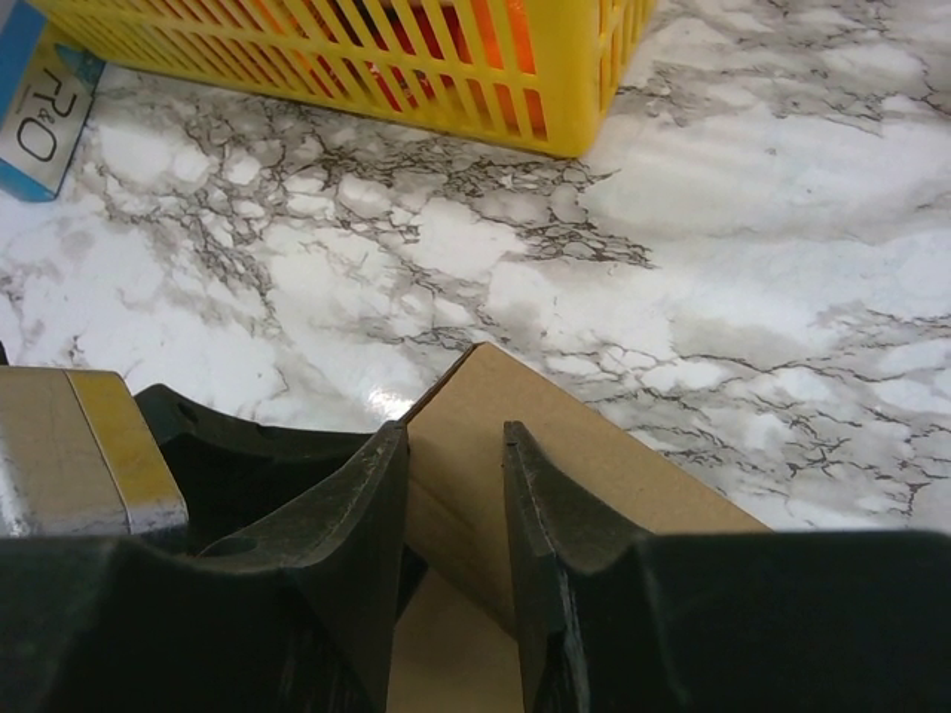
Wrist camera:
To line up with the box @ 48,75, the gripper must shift left.
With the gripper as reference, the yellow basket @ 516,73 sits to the right.
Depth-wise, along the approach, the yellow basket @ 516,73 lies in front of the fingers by 166 millimeters.
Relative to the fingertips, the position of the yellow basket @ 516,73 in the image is higher.
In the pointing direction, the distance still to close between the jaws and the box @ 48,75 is 323 millimeters.
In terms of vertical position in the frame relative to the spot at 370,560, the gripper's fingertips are further up.
